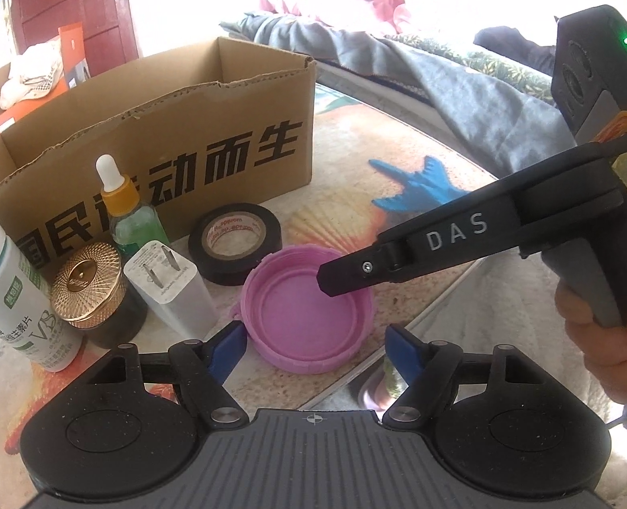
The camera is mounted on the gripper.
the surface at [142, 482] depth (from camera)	3.6 cm
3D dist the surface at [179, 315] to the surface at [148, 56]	30.4 cm
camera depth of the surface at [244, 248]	21.0 cm
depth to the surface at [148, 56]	25.0 cm
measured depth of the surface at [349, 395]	14.9 cm
